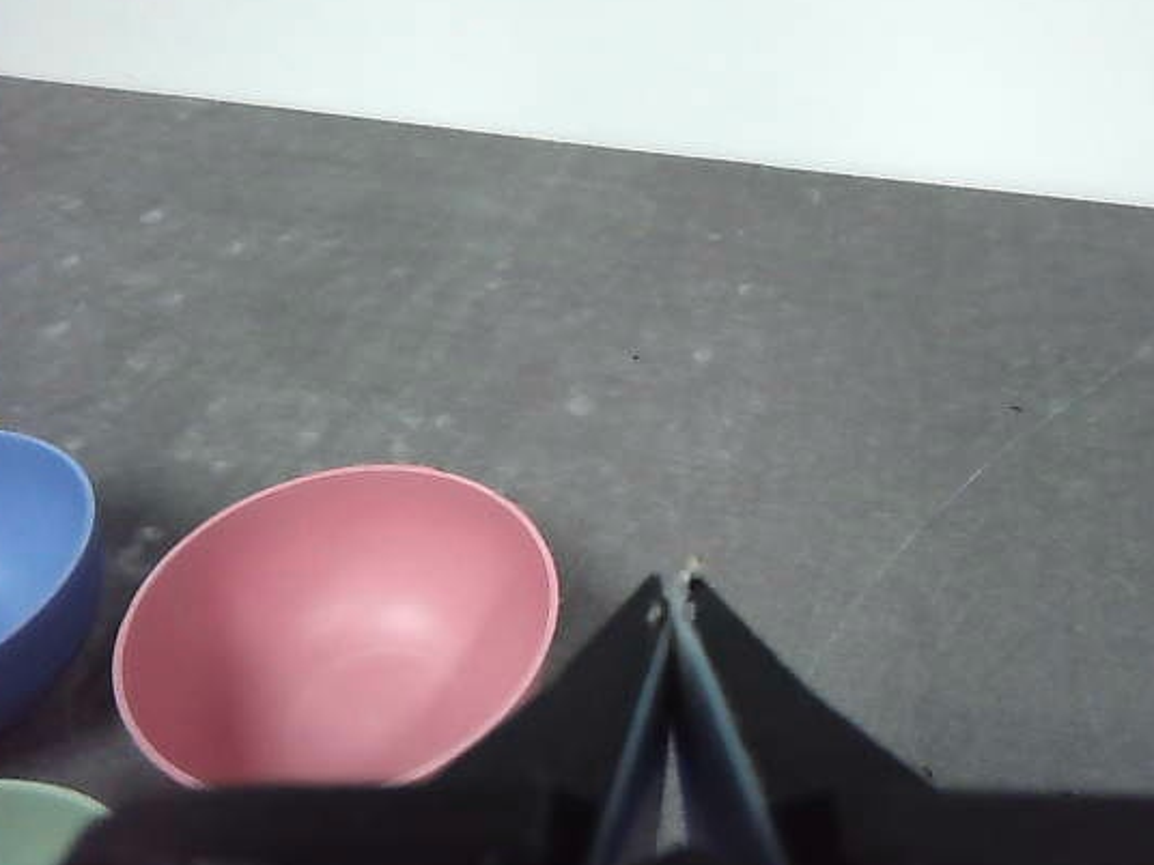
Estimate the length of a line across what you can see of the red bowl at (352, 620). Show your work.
Real size ≈ 14.6 cm
Edges: (121, 627), (553, 622)
Size in pixels = √((553 − 121)² + (627 − 622)²) = 432 px
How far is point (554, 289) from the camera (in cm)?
64.2
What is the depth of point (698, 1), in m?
0.729
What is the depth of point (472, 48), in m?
0.779
